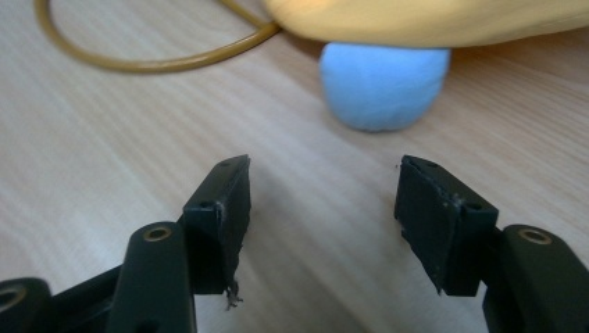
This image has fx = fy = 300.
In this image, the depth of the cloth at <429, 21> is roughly 9.9 centimeters.
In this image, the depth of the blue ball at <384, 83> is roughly 10.8 centimeters.
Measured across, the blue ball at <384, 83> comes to 4.3 centimeters.
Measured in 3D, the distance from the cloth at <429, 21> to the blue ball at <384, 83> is 2.4 centimeters.
